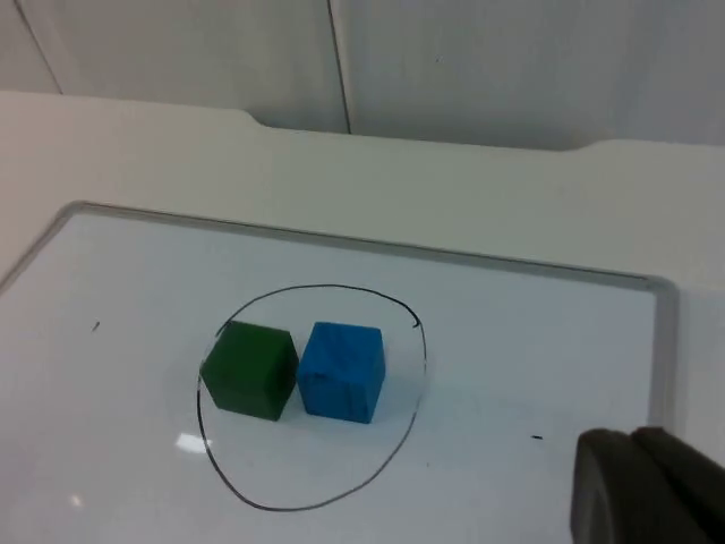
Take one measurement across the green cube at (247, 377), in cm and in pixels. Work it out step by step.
True span ≈ 6.7 cm
Edge pixels: (240, 413), (259, 325)
Apparent span = sqrt((259 - 240)^2 + (413 - 325)^2) = 90 px
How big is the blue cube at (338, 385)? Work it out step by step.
True span ≈ 6.9 cm
Edge pixels: (333, 418), (348, 325)
Apparent span = sqrt((348 - 333)^2 + (418 - 325)^2) = 94 px
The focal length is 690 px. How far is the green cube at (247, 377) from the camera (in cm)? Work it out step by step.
Depth = focal length * true span / apparent span = 690 * 6.7 / 90 = 51.4 cm
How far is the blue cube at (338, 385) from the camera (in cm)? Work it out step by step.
Depth = focal length * true span / apparent span = 690 * 6.9 / 94 = 50.6 cm
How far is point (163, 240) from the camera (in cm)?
67.1
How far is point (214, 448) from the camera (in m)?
0.503
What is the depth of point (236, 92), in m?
0.823
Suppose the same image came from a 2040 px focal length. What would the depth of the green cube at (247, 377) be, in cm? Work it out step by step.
Depth = focal length * true span / apparent span = 2040 * 6.7 / 90 = 151.9 cm
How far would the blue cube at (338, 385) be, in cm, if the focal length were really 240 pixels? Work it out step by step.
Depth = focal length * true span / apparent span = 240 * 6.9 / 94 = 17.6 cm
